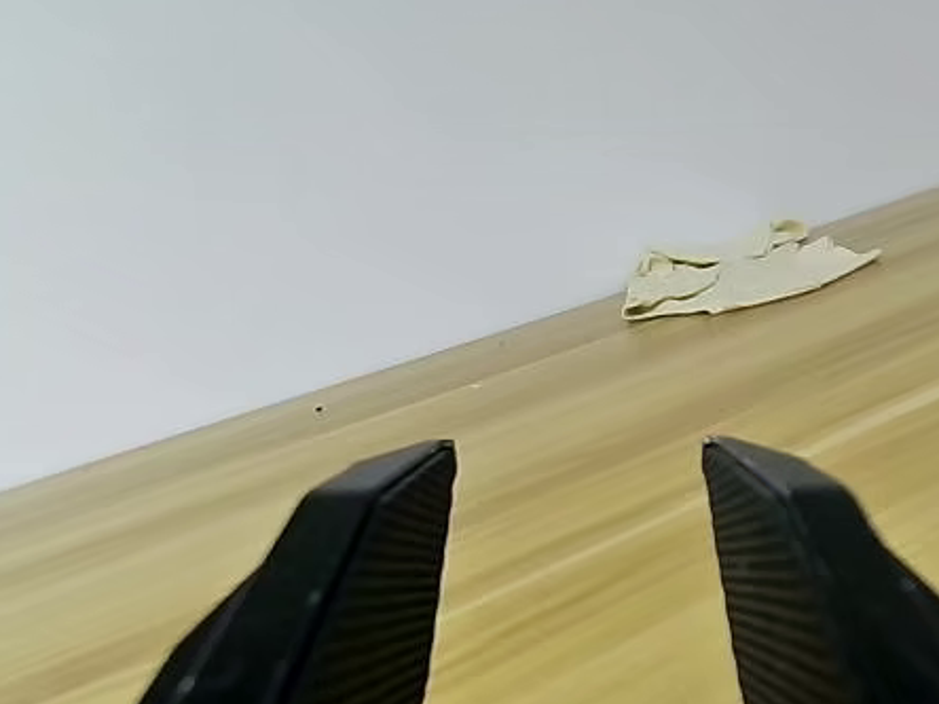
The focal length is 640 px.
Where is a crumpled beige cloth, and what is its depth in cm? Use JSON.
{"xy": [741, 275], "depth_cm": 61.2}
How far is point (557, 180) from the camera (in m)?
0.63
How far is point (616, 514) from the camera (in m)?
0.29
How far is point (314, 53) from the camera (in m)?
0.53
